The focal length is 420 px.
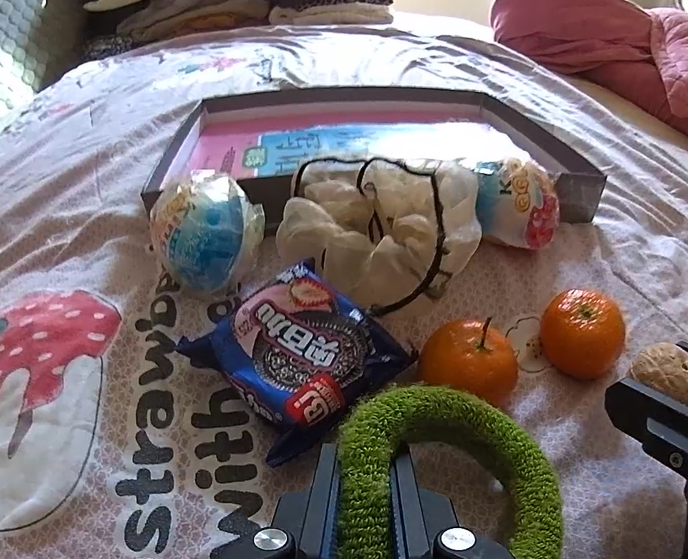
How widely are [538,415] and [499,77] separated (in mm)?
623

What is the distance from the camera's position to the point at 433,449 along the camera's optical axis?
13.8cm

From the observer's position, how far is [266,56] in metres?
0.652

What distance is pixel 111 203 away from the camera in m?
0.279

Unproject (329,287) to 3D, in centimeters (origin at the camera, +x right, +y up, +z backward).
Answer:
(-0.5, -0.3, -16.4)

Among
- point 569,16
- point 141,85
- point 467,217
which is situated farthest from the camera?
point 569,16

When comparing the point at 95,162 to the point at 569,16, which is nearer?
the point at 95,162

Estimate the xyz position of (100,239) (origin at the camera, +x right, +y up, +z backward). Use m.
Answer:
(-0.163, 0.033, -0.252)

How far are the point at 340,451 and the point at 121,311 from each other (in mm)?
140

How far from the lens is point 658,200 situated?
0.303m

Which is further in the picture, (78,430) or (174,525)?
(78,430)

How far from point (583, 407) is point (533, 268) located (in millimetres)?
87

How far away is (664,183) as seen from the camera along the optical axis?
0.350 m

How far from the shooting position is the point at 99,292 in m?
0.201

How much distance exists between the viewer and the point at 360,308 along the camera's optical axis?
0.534 ft

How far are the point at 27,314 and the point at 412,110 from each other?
400 millimetres

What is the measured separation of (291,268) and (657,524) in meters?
0.175

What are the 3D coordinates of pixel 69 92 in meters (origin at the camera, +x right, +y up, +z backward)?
(-0.504, 0.368, -0.611)

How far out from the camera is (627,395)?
0.374ft

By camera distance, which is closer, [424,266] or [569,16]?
[424,266]

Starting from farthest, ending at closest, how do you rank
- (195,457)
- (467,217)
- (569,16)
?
(569,16) > (467,217) > (195,457)

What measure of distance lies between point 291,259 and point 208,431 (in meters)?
0.081

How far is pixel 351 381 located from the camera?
0.145 m
